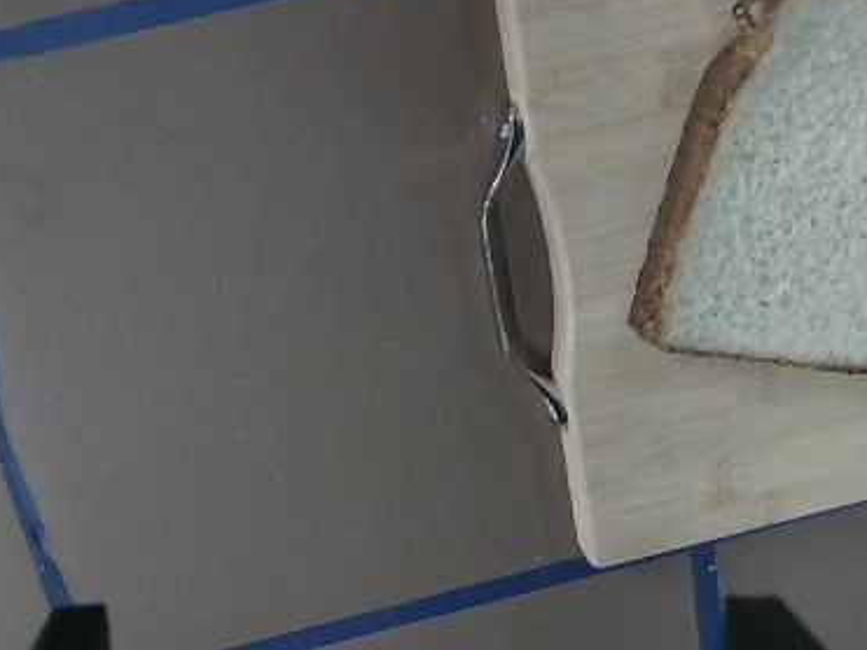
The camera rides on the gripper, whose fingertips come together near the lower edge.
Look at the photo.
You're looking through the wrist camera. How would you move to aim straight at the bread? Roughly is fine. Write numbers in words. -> right: six inches, up: three inches
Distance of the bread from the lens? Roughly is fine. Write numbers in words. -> thirteen inches
